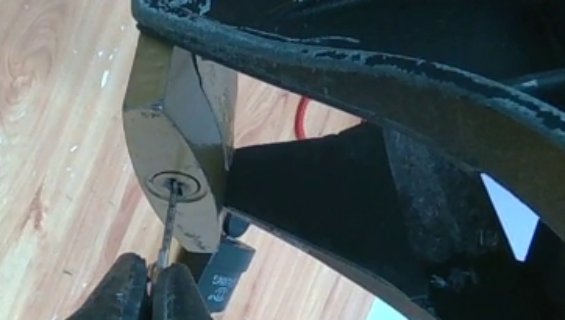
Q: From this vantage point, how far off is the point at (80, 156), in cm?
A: 33.1 cm
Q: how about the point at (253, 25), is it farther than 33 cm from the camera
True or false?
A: False
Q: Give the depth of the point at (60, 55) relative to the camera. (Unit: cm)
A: 30.2 cm
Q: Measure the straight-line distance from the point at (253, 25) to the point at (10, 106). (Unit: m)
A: 0.189 m
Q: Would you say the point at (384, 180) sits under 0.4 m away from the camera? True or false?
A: True
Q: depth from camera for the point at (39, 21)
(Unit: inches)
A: 11.3 in
